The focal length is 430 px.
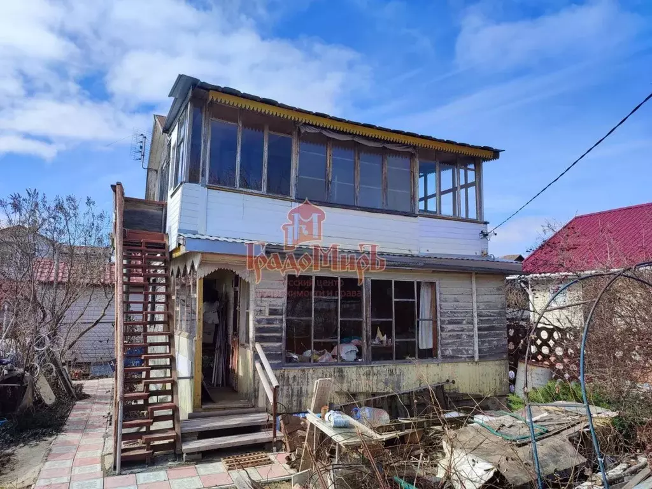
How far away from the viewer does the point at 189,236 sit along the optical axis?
7.30 metres

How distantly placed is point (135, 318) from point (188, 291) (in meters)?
6.61

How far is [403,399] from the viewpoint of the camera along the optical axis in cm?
838

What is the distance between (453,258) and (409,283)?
1.36m

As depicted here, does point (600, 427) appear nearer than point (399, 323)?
Yes

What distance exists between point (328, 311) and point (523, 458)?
427cm

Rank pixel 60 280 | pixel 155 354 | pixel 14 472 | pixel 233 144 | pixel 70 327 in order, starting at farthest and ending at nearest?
pixel 60 280, pixel 70 327, pixel 233 144, pixel 155 354, pixel 14 472

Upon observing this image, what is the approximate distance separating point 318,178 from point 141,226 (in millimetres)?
4136

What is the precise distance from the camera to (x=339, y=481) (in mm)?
4680

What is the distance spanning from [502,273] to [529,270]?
555 cm

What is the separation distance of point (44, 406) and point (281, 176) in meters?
6.70

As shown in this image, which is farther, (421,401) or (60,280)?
(60,280)

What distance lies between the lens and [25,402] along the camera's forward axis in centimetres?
798

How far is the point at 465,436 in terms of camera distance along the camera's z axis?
583cm

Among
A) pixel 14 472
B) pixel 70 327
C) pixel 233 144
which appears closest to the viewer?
pixel 14 472

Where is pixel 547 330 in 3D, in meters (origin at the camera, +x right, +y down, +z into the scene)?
(5.01, 1.94, 9.76)

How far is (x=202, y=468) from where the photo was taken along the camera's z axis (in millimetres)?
5992

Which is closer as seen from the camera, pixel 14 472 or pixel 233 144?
pixel 14 472

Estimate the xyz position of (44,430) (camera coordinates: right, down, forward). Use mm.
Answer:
(-4968, 3273, 7594)

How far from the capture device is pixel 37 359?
8.94 meters

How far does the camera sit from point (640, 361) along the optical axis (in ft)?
22.3

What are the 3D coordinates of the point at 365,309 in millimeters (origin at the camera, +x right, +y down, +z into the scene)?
(803, 1339, 8836)

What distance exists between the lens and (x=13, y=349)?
9109 millimetres
